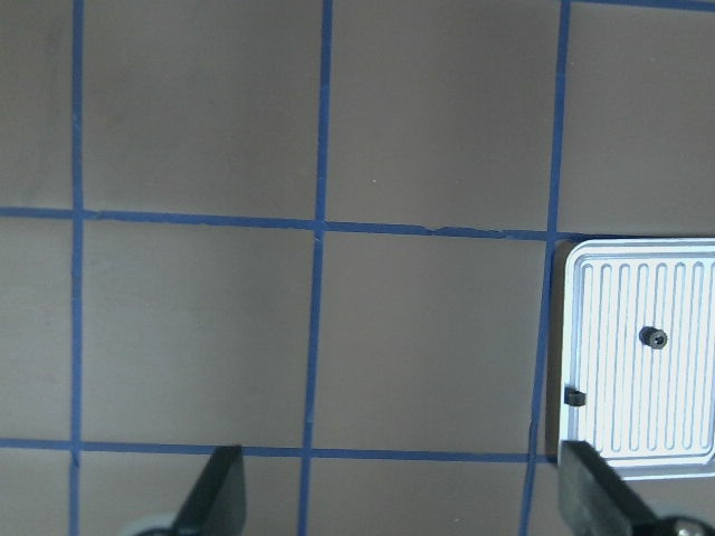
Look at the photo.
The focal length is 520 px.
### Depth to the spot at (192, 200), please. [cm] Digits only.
51.8

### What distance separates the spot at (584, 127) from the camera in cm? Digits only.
52.7

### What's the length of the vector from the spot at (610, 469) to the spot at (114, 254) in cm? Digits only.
50.3

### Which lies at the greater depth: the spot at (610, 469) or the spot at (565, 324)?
spot at (565, 324)

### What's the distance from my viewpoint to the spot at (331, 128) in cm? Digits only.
51.6

